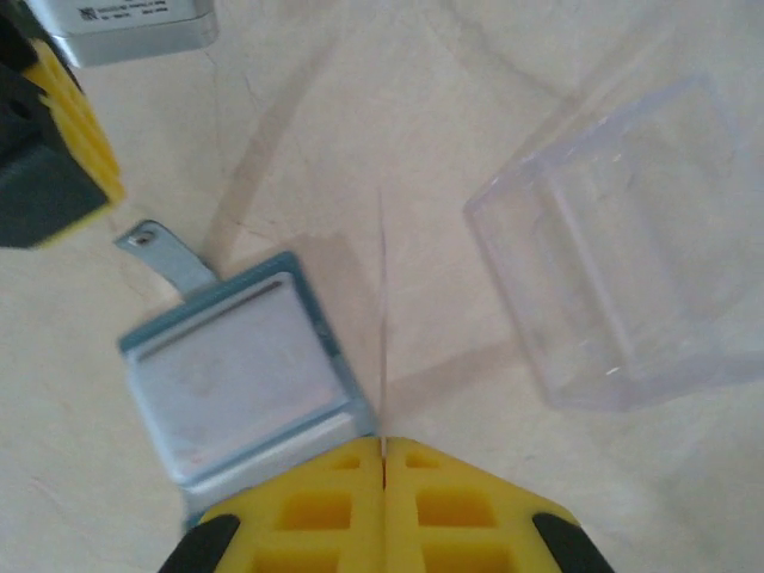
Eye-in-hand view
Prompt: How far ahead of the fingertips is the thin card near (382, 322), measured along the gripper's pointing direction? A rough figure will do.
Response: 13 centimeters

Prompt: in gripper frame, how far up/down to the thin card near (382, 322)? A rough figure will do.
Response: down by 4 centimeters

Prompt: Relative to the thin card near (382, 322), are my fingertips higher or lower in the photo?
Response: lower

